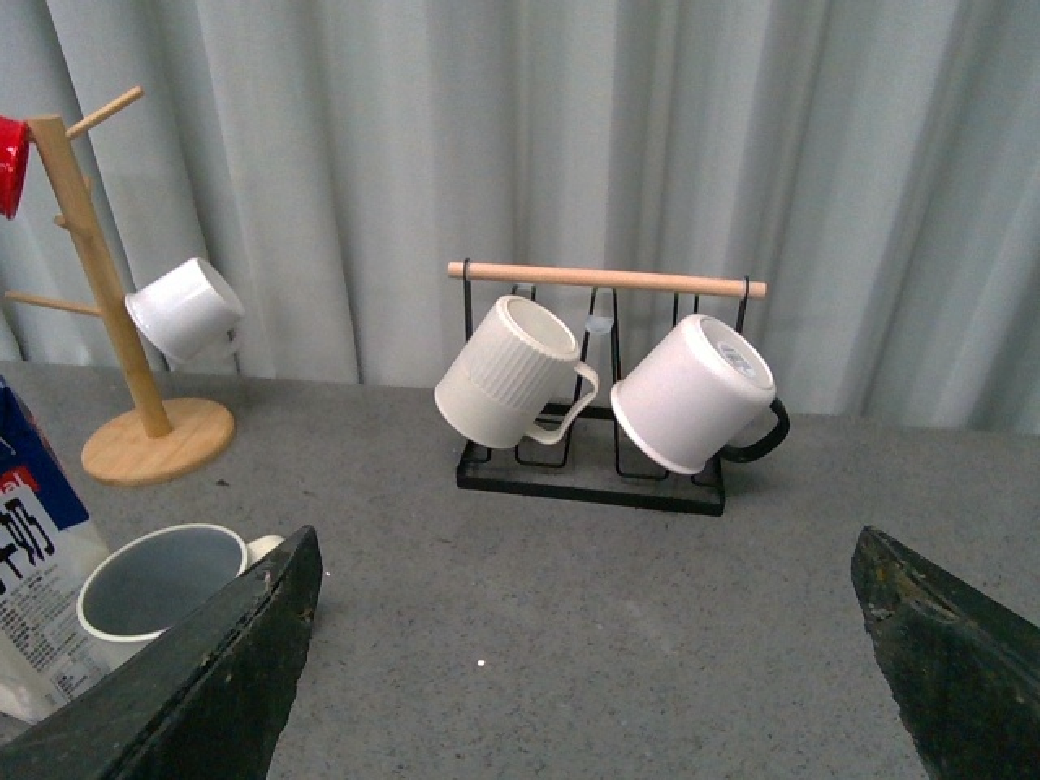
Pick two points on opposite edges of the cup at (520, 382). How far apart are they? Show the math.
True size ≈ 11.6 cm
Opposite edges: (477, 443), (563, 323)
Apparent size = √((563 - 477)² + (443 - 323)²) = 148 px
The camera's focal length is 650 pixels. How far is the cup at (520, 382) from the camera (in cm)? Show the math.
Distance from the camera = focal length · true size / apparent size = 650 · 11.6 / 148 = 50.9 cm
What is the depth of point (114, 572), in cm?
35.5
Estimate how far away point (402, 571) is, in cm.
47.8
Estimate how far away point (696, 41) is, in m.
0.54
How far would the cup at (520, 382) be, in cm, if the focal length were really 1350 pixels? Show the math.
Distance from the camera = focal length · true size / apparent size = 1350 · 11.6 / 148 = 105.8 cm
